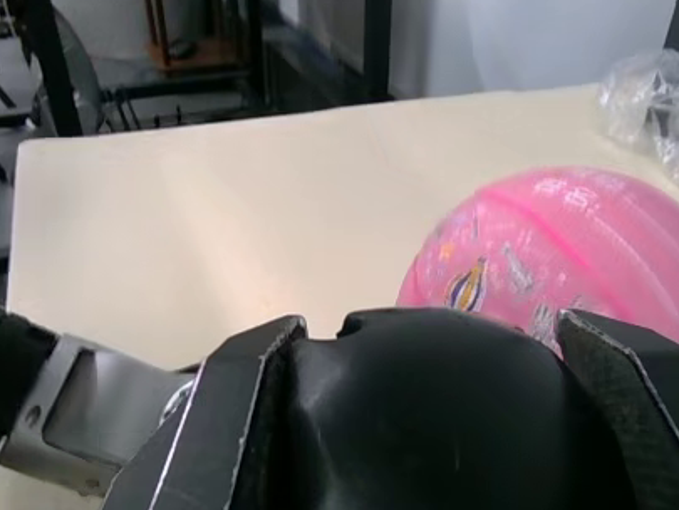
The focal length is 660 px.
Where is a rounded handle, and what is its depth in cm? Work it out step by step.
Location: (435, 500)
Edges: (294, 498), (627, 483)
Span in pixels = sqrt((627 - 294)^2 + (498 - 483)^2) = 333 px
Real span: about 3.7 cm
Depth = focal length * real span / span in pixels = 660 * 3.7 / 333 = 7.3 cm
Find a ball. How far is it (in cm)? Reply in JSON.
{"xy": [592, 274], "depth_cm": 26.3}
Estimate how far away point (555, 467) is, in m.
0.071
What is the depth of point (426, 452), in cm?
7.1
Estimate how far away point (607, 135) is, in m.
0.747
